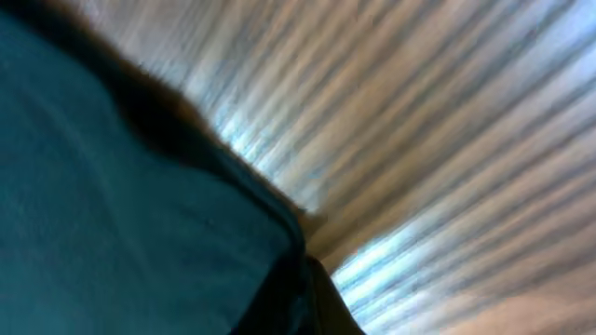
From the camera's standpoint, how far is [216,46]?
0.069 m

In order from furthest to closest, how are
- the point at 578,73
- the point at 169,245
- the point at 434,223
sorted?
the point at 169,245 → the point at 434,223 → the point at 578,73

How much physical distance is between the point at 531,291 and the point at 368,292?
45mm

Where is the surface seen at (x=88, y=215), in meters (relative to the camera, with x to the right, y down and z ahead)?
(-0.072, 0.017, 0.104)

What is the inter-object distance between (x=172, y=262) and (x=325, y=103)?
78mm

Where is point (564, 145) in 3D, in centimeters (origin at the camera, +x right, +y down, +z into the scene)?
(5.8, -0.4, 6.4)

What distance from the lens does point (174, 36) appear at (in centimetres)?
7.0

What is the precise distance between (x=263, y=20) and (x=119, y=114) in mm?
48

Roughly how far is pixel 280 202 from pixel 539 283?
0.074 meters

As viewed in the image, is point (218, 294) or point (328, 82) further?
point (218, 294)

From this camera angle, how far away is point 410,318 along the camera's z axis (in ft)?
0.321

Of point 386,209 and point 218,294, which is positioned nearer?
point 386,209

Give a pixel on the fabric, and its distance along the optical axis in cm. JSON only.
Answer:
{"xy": [113, 186], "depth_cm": 9.3}

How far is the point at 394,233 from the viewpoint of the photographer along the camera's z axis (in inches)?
3.27

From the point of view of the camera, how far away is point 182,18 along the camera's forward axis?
67mm

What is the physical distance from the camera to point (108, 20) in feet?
0.233

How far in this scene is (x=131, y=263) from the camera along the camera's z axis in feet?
0.367

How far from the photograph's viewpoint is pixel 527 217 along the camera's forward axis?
2.88 inches
